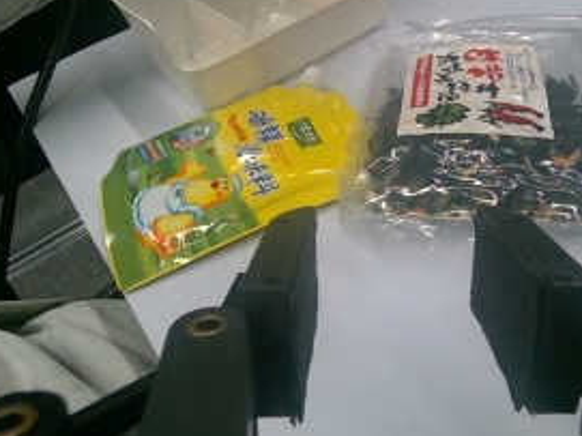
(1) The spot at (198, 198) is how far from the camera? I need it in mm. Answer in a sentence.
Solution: Looking through the camera, the spot at (198, 198) is about 335 mm away.
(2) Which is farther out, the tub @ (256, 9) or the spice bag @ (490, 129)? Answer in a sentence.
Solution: Comparing the tub @ (256, 9) with the spice bag @ (490, 129), the object at greater depth is the tub.
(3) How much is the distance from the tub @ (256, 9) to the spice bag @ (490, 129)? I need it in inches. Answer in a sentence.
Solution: The 3D distance between the tub @ (256, 9) and the spice bag @ (490, 129) comes to 13.4 in.
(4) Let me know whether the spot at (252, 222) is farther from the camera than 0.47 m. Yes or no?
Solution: no
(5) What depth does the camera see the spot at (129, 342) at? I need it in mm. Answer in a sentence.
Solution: The depth of the spot at (129, 342) is 378 mm.
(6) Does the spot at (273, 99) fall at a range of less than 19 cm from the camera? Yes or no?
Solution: no
